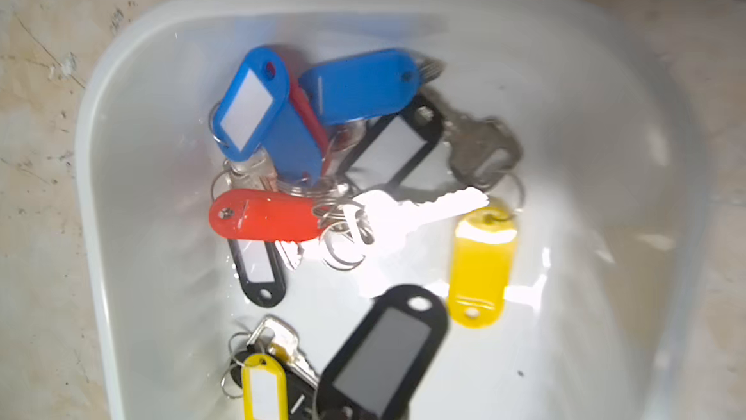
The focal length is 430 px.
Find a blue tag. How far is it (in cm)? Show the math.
Pixel: (362, 86)
Opposite edges: (309, 99), (421, 74)
Apparent span = √((421 − 309)² + (99 − 74)²) = 115 px
Actual span ≈ 4.1 cm
Distance = focal length × actual span / apparent span = 430 × 4.1 / 115 = 15.3 cm
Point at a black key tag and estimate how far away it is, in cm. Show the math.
Pixel: (255, 255)
Opposite edges: (237, 277), (282, 264)
Apparent span = √((282 − 237)² + (277 − 264)²) = 47 px
Actual span ≈ 2.2 cm
Distance = focal length × actual span / apparent span = 430 × 2.2 / 47 = 20.1 cm
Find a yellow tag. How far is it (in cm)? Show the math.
Pixel: (485, 234)
Opposite edges: (476, 328), (489, 206)
Apparent span = √((489 − 476)² + (328 − 206)²) = 123 px
Actual span ≈ 4.7 cm
Distance = focal length × actual span / apparent span = 430 × 4.7 / 123 = 16.4 cm
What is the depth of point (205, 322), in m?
0.19
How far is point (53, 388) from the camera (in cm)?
25.3
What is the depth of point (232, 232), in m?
0.17
